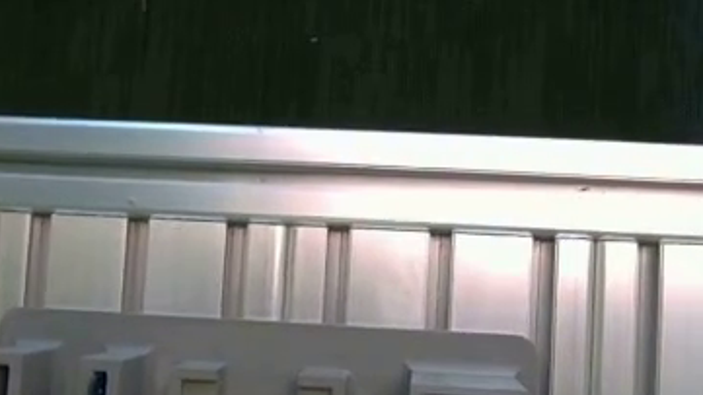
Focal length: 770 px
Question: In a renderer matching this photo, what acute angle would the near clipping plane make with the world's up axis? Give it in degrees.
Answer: ~82 deg

